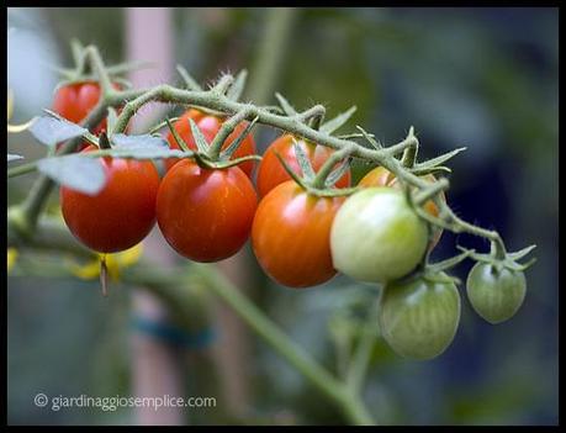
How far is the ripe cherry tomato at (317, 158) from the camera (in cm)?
60.2
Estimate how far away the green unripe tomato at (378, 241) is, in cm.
55.6
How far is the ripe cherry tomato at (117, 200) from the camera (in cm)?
59.4
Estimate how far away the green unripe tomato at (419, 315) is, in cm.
57.0
